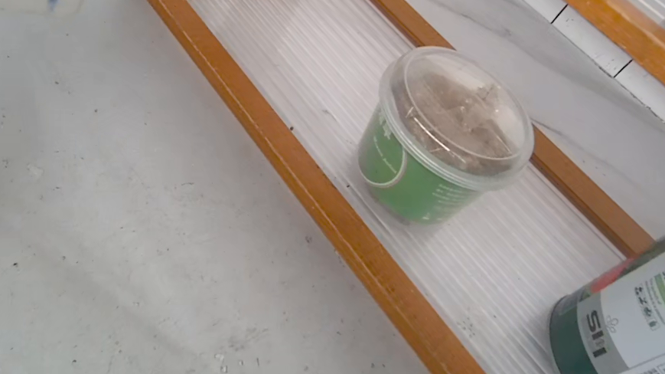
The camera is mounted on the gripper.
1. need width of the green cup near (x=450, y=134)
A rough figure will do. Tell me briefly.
The real width of the green cup near (x=450, y=134) is roughly 0.07 meters.
